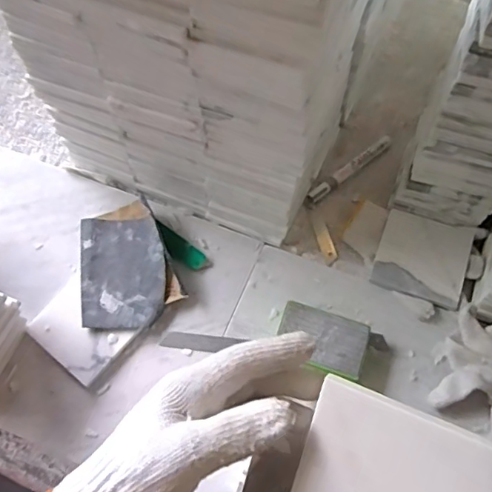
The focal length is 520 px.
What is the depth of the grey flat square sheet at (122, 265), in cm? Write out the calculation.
Edges: (122, 220), (122, 329)
True size across the line of sight ≈ 12.8 cm
Size in pixels = 329 - 220 = 109 px
Distance from the camera = focal length · true size / size in pixels = 520 · 12.8 / 109 = 61.1 cm
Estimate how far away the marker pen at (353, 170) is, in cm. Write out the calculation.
Edges: (306, 201), (390, 138)
True size across the line of sight ≈ 13.8 cm
Size in pixels = √((390 - 306)² + (201 - 138)²) = 105 px
Distance from the camera = focal length · true size / size in pixels = 520 · 13.8 / 105 = 68.3 cm
